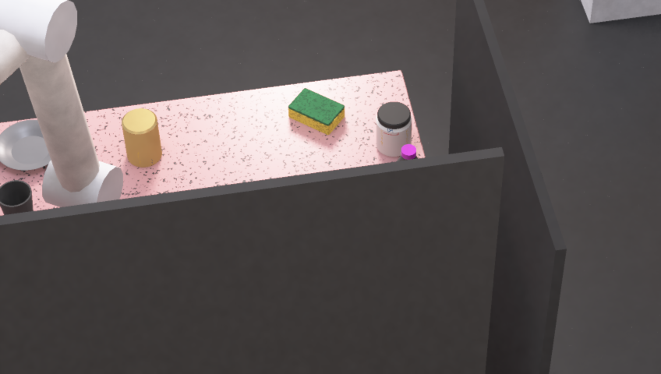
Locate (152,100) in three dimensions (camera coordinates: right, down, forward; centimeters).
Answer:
(-49.5, -24.2, 457.2)

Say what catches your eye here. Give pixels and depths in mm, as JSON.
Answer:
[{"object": "can", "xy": [142, 137], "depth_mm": 3378}, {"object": "plate", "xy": [23, 146], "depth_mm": 3492}]

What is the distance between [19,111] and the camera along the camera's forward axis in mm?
4552

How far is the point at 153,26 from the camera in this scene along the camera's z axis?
4768mm

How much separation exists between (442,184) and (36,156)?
1.11 meters

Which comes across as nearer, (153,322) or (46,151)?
(153,322)

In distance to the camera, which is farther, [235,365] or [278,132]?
[278,132]

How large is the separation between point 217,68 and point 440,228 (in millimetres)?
1962

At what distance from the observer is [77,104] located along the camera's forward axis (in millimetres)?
2966

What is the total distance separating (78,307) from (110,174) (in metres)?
0.42

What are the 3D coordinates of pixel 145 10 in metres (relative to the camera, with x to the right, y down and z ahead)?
(-0.542, -0.517, 4.812)

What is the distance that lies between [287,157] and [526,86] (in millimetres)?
1302

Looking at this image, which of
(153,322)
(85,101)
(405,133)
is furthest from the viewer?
(85,101)

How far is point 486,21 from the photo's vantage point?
328.1 centimetres

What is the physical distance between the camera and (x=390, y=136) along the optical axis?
11.171 feet

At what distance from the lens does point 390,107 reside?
134.38 inches

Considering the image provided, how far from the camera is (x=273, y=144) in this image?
348.8 centimetres

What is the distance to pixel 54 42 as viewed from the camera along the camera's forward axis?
9.080 ft
